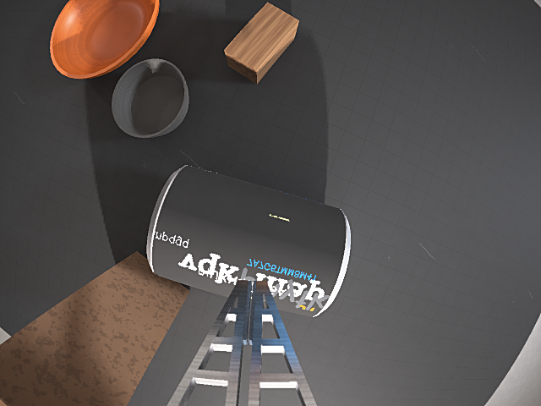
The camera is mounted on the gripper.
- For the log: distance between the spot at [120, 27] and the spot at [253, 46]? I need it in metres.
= 0.13
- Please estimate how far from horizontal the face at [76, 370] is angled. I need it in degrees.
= 90
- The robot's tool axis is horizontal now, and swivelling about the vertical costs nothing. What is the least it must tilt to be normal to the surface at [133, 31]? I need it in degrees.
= 89
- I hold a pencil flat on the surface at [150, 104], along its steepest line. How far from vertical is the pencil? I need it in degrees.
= 90
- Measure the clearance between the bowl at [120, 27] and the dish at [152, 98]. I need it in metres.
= 0.01
